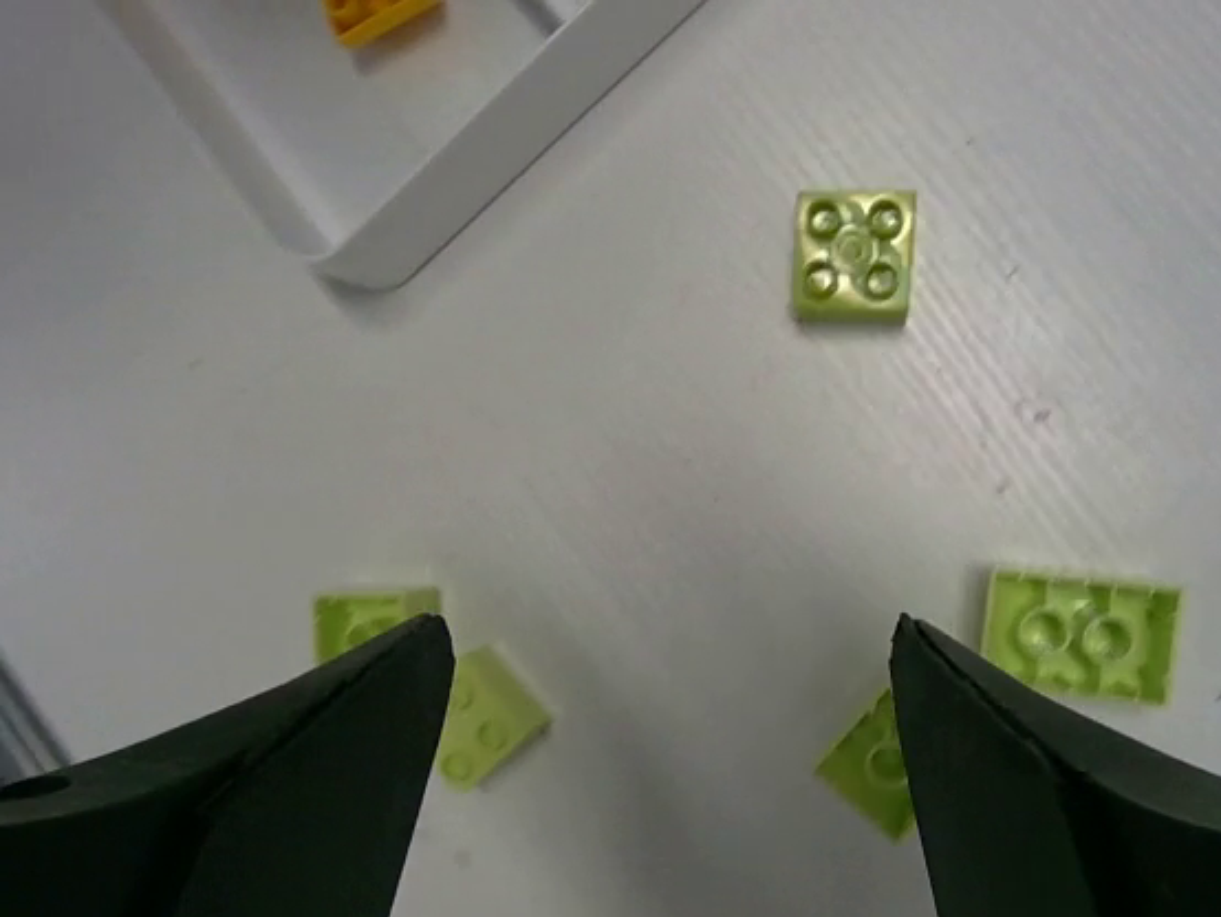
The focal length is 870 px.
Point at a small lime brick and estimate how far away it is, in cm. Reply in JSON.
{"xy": [1065, 633], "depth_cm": 22.5}
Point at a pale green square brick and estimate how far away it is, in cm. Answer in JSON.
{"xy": [349, 618], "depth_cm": 26.5}
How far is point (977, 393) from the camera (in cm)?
24.4
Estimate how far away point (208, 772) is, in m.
0.081
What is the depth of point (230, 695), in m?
0.299
